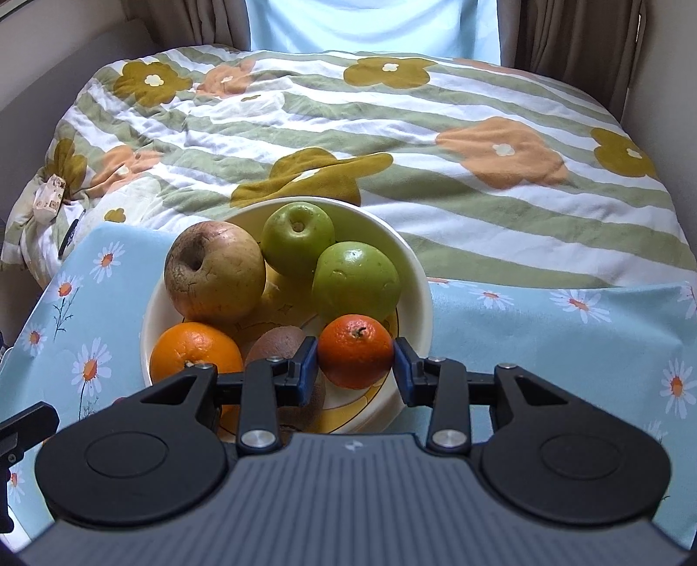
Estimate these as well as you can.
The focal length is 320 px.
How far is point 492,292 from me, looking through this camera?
That's 235 mm.
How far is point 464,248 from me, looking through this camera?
That's 469 mm.
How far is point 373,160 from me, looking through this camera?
That's 571 mm.
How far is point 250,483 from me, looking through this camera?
That's 44 mm.
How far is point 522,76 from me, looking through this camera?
That's 797 mm.
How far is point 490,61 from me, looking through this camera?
That's 1089 mm.
